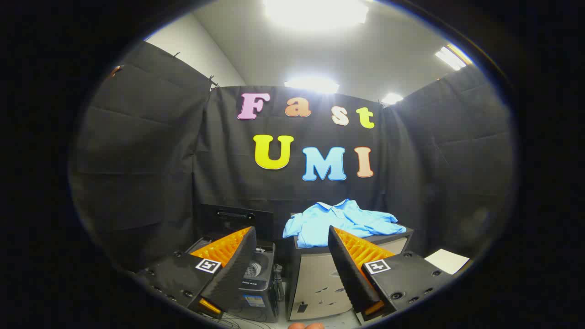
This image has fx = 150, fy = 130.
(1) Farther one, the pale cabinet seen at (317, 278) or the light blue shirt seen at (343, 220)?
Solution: The light blue shirt.
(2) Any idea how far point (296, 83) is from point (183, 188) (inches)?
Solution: 107.8 inches.
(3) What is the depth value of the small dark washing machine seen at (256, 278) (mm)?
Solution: 324 millimetres.
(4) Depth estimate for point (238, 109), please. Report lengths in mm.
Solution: 1132 millimetres.
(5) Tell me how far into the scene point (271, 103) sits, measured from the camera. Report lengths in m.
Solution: 1.201 metres.
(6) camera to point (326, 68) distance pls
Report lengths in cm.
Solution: 204.5 centimetres.
